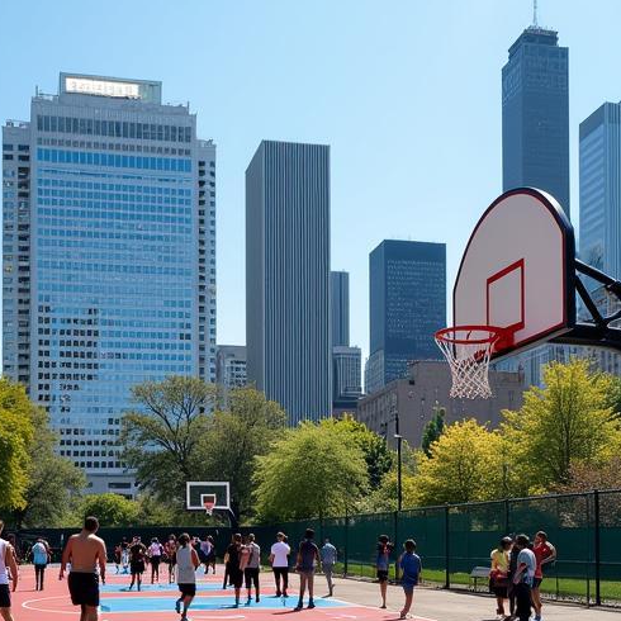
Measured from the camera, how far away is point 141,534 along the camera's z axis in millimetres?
74232

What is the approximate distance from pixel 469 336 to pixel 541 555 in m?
8.07

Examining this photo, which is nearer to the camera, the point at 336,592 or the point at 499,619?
the point at 499,619

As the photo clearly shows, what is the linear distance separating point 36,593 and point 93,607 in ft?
62.4

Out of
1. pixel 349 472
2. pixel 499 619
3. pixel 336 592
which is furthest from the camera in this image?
pixel 349 472

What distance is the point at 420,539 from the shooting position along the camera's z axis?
39819 millimetres

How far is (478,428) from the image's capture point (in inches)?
2517

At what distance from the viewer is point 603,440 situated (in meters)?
55.7

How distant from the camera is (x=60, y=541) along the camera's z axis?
75.9 m

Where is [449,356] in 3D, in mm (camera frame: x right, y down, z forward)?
(1974, 674, 15536)

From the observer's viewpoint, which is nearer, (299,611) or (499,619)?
(499,619)

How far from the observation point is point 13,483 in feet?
163

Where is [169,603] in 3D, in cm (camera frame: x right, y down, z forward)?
(-398, 827, 3017)

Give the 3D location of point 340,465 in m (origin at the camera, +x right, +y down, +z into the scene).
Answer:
(1.85, 9.77, 67.74)

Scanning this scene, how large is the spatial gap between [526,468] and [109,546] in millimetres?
32974

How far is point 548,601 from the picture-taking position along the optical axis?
2783 cm

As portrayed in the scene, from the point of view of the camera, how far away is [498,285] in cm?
1444

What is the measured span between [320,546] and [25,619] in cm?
2965

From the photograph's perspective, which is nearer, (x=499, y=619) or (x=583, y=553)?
(x=499, y=619)

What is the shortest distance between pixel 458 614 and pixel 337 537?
27077 millimetres

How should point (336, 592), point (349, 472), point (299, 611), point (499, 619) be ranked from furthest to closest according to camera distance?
point (349, 472)
point (336, 592)
point (299, 611)
point (499, 619)

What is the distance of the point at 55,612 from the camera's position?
2562cm

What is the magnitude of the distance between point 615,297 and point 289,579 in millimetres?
36338
